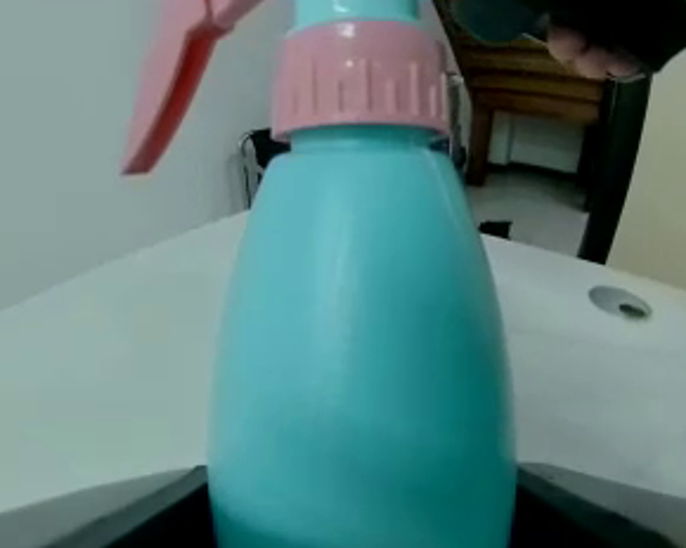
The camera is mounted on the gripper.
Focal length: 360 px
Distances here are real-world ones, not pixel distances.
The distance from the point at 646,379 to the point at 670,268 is 1635 mm.
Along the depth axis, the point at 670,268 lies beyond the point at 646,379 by 1048 mm.
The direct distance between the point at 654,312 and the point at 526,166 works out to 3882 mm.
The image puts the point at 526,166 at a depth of 3566 mm.
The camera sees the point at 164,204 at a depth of 1119 mm.
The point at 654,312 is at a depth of 291 mm.
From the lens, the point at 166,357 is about 245 mm away.
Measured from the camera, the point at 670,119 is 1071 mm away.
